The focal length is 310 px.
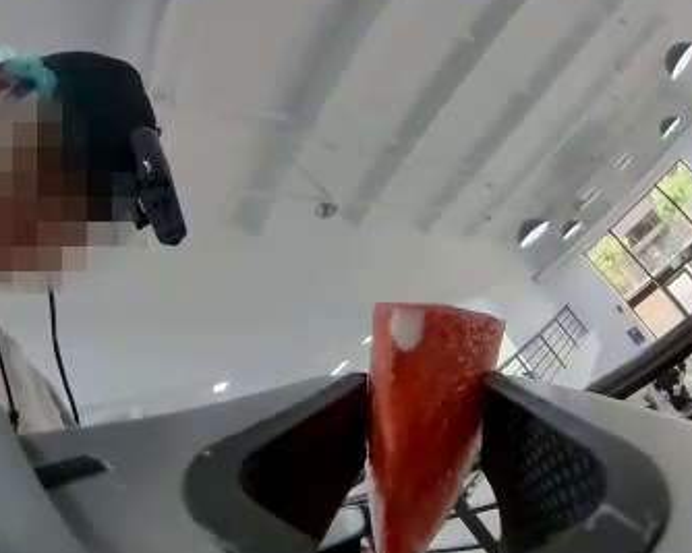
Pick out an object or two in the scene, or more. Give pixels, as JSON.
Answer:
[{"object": "slice", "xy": [421, 421]}]

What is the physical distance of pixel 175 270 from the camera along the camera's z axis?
281.3 cm

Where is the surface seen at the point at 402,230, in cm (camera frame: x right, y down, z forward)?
(87.1, -70.3, 477.6)

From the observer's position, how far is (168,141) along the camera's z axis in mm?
2005

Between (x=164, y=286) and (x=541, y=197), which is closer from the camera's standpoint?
(x=164, y=286)

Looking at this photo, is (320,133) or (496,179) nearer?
(320,133)

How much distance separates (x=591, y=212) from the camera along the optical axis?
5.068m

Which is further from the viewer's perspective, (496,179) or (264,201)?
(496,179)

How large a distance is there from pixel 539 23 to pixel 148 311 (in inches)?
188.96

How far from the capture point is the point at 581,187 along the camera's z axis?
4952 mm

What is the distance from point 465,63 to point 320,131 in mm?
1671

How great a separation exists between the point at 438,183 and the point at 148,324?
383.1cm

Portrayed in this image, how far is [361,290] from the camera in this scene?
3.916 metres

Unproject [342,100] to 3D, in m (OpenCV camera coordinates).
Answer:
(-0.081, -1.549, 2.545)

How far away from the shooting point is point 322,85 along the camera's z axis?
2287 millimetres

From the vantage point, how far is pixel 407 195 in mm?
4191

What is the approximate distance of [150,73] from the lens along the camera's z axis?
1526 millimetres

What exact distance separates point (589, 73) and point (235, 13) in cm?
455.3
